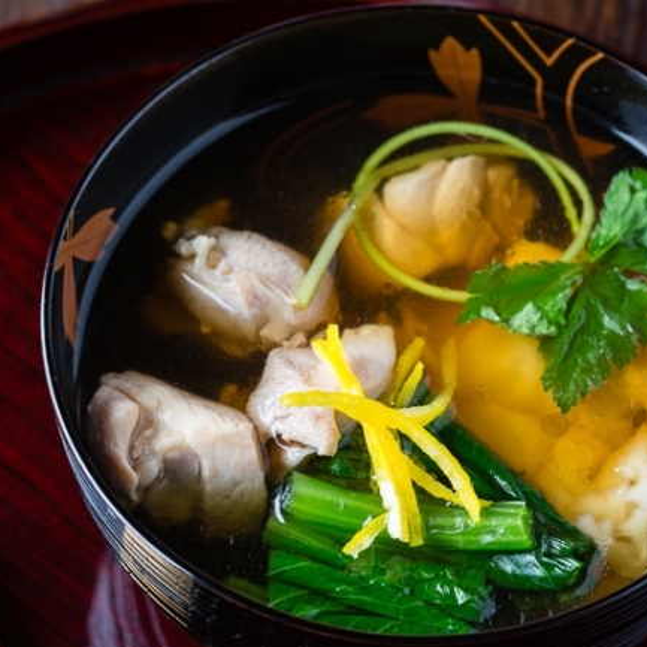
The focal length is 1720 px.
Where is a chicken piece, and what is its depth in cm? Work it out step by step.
Position in the image: (435, 220)
Endpoints: (339, 254), (529, 189)
Size in pixels = sqrt((529 - 339)**2 + (254 - 189)**2) = 201 px
Real size ~ 3.6 cm
Distance = focal length * real size / size in pixels = 1720 * 3.6 / 201 = 30.8 cm
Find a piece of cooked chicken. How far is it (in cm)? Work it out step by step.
Position in the image: (178, 454)
Endpoints: (93, 396), (265, 514)
Size in pixels = sqrt((265 - 93)**2 + (514 - 396)**2) = 209 px
Real size ~ 3.3 cm
Distance = focal length * real size / size in pixels = 1720 * 3.3 / 209 = 27.2 cm
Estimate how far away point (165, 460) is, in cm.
27.2
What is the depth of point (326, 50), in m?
0.32
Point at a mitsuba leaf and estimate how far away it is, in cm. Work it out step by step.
Position in the image: (598, 333)
Endpoints: (553, 396), (637, 278)
Size in pixels = sqrt((637 - 553)**2 + (396 - 278)**2) = 145 px
Real size ~ 2.4 cm
Distance = focal length * real size / size in pixels = 1720 * 2.4 / 145 = 28.5 cm
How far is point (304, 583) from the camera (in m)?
0.26
